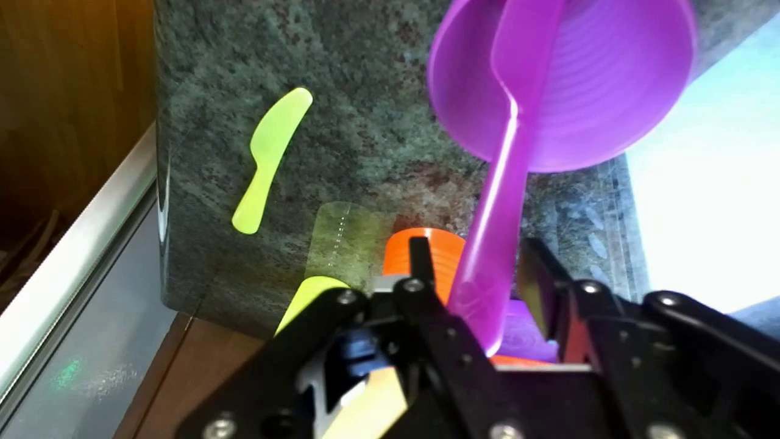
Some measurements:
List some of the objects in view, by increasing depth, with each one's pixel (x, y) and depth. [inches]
- purple plastic object: [616, 67], 6.0 in
- yellow-green plastic object: [272, 136], 11.7 in
- orange cup: [446, 247], 13.4 in
- purple plastic object: [522, 338], 18.0 in

